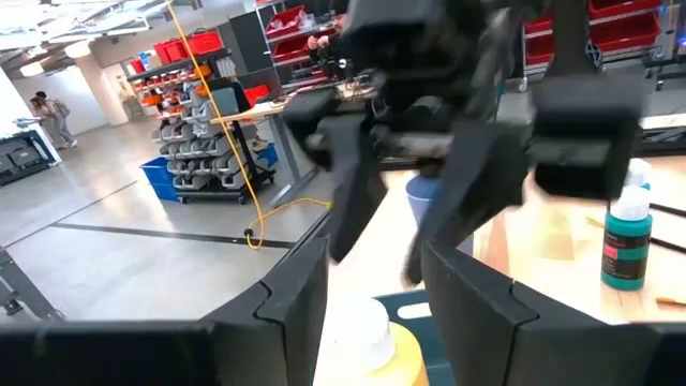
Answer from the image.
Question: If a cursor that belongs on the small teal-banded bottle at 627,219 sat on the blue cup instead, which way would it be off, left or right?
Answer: left

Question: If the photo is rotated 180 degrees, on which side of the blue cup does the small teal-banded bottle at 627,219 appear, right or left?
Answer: left

